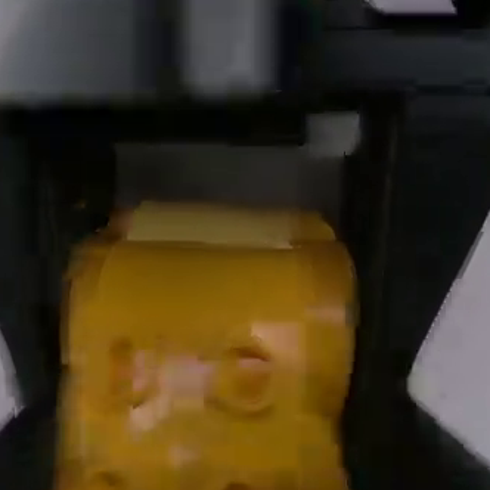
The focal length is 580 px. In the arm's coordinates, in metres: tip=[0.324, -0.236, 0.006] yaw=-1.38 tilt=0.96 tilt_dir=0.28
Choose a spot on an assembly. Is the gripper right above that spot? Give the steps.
Assembly: pixel (204, 378)
Where the gripper would land: (219, 399)
Error right in the image ≈ 0.000 m
Error up in the image ≈ 0.000 m
Image right, in the arm's axes = (cos(yaw), sin(yaw)) = (cos(-1.38), sin(-1.38)) = (0.190, -0.982)
Image up, in the arm's axes = (-sin(yaw), cos(yaw)) = (0.982, 0.190)
Move = error right × image right + error up × image up = 0.000 × (0.190, -0.982) + 0.000 × (0.982, 0.190) = (0.000, 0.000) m
Target = tip + move = (0.324, -0.236) + (0.000, 0.000) = (0.324, -0.236) m
Length of the move = √(0.000² + 0.000²) = 0.000 m
Lined up (within 0.02 m)? 0.000 < 0.02, so yes
